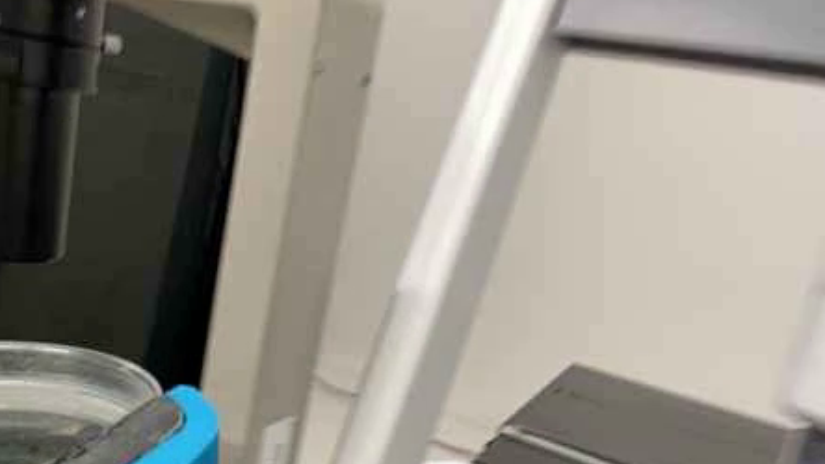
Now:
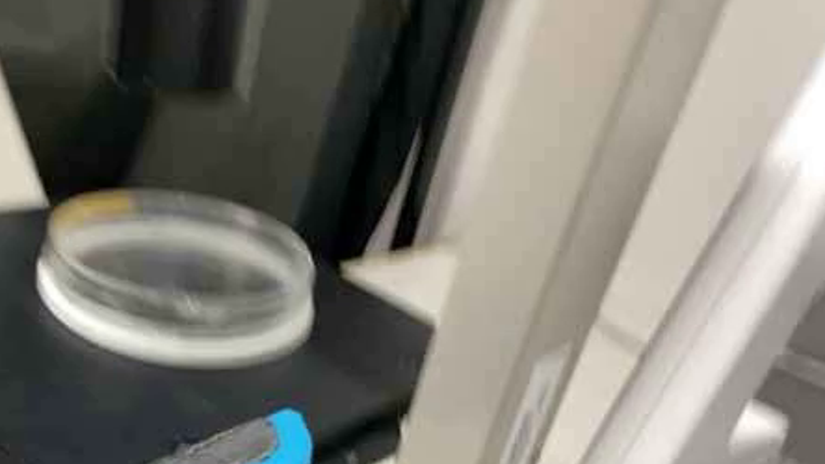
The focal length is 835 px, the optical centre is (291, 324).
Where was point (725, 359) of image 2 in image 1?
[389, 414]
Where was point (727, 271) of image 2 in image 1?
[384, 355]
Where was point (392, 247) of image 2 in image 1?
hidden
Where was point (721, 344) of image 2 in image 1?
[386, 404]
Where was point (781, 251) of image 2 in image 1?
[412, 339]
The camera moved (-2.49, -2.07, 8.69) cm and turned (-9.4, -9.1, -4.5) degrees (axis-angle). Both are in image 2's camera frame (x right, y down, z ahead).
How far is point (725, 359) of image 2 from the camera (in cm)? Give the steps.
Same point in image 1: (389, 414)
Lens distortion: small
Without the rotation = (389, 414) rotated by (9.4, 9.1, 4.5) degrees = (524, 290)
Parallax in x = 524 - 725 = -201 px
Pixels from centre = 524 - 291 = 233 px
Depth = (focal length * move right - pixels from centre * move ahead) / parallax = (835 * (-2.49) - 233 * 8.69) / (-201) = (-2079.15 - 2024.77) / (-201) = -4103.92 / (-201) = 20.4 cm
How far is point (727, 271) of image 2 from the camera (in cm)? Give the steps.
Same point in image 1: (384, 355)
Lens distortion: small
Without the rotation = (384, 355) rotated by (9.4, 9.1, 4.5) degrees = (526, 229)
Parallax in x = 526 - 727 = -201 px
Pixels from centre = 526 - 291 = 235 px
Depth = (focal length * move right - pixels from centre * move ahead) / parallax = (835 * (-2.49) - 235 * 8.69) / (-201) = (-2079.15 - 2042.15) / (-201) = -4121.3 / (-201) = 20.5 cm
